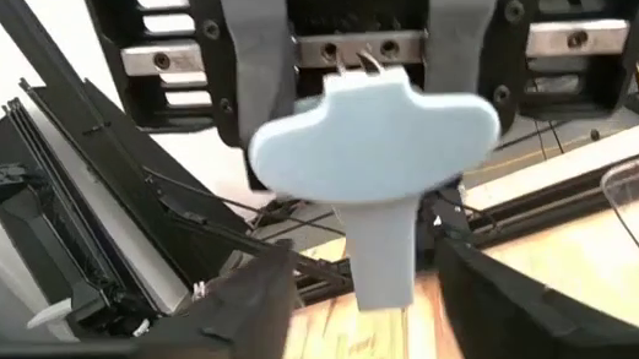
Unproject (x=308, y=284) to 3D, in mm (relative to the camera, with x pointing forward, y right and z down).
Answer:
(679, -18, 179)

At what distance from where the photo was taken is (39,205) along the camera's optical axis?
67.2 cm

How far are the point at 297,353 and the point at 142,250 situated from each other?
2577mm

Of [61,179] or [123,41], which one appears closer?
[123,41]

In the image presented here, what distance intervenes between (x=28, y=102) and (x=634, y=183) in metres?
3.04

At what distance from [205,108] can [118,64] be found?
0.113 ft

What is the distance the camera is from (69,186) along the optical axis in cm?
263.3

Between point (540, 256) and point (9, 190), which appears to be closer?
point (540, 256)

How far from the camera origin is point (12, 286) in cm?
283.4

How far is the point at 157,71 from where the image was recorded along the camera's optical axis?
149mm

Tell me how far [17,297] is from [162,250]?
40.57 inches

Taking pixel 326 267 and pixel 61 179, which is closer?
pixel 326 267

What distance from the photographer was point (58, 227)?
2.296 feet

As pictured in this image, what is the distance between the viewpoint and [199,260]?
2.90 metres

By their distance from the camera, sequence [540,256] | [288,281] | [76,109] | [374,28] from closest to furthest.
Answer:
[288,281] < [374,28] < [540,256] < [76,109]

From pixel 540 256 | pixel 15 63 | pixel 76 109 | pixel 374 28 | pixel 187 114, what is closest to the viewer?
pixel 374 28

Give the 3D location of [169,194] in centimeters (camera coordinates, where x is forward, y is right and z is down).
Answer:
(63.7, -23.5, 2.3)

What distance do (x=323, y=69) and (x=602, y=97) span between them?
0.10 meters

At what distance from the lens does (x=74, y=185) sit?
2.67m

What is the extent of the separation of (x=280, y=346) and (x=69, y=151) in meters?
3.04

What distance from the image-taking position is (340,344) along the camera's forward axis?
527mm

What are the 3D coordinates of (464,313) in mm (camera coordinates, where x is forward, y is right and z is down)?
(87, 32, 30)

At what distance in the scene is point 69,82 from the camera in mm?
563
